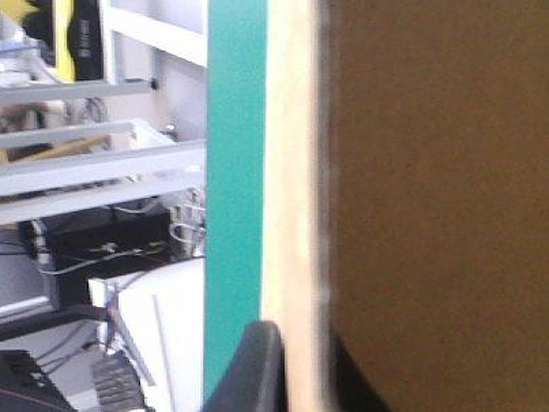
Is the camera more than 20 ft away from the spot at 4,101?
no
Is the camera more than 5 ft away from the spot at 59,113?
yes
Is the camera more than 5 ft away from the spot at 75,74?
yes
